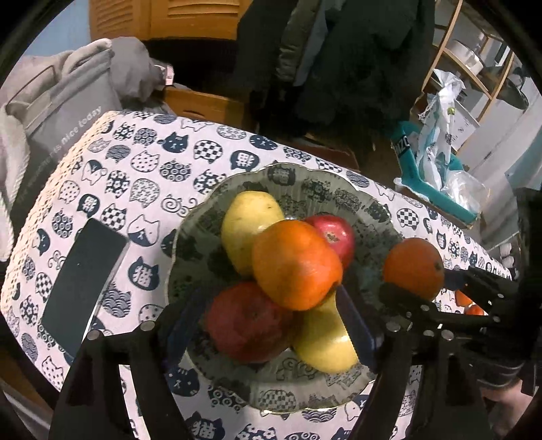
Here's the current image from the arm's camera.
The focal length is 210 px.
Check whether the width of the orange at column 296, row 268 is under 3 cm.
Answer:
no
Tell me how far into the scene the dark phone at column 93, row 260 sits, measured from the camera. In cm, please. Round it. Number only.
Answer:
17
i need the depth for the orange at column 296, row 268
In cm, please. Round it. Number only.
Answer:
12
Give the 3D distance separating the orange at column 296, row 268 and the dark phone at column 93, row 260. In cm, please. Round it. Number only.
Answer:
22
